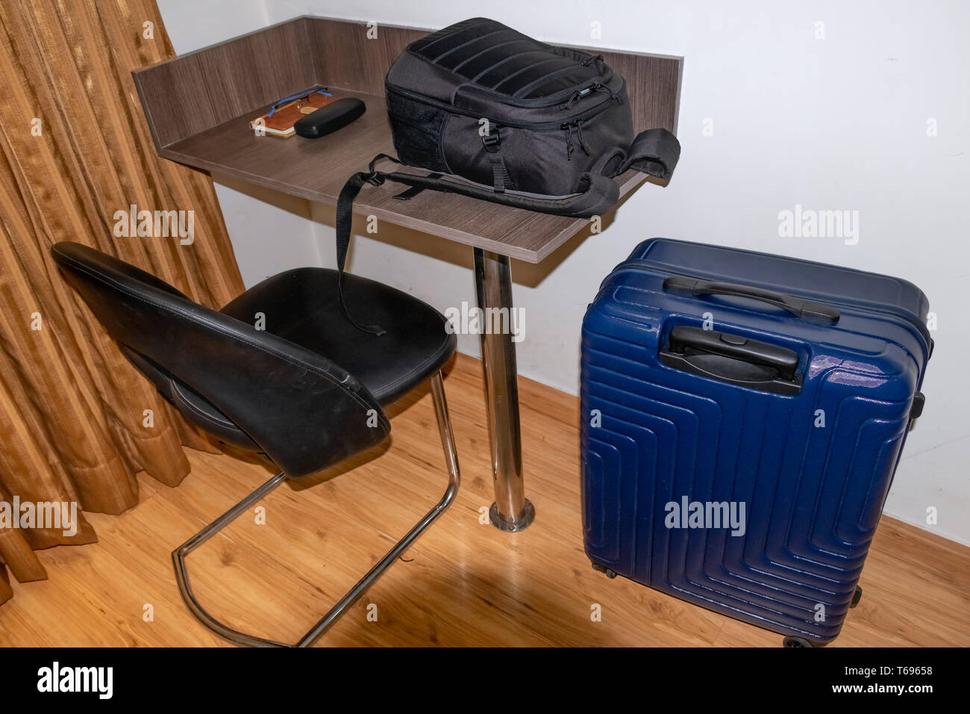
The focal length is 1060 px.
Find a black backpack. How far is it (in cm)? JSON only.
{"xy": [508, 125], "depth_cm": 180.8}
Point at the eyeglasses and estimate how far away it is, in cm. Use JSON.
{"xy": [299, 98], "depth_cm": 233.8}
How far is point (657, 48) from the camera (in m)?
2.01
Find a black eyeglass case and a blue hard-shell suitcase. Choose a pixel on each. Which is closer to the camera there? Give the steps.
Black eyeglass case: pixel (330, 118), depth ≈ 213.8 cm
Blue hard-shell suitcase: pixel (747, 429), depth ≈ 181.0 cm
Depths: 181.0 < 213.8
Closer: blue hard-shell suitcase
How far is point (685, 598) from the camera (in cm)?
208.8
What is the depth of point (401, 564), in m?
2.25
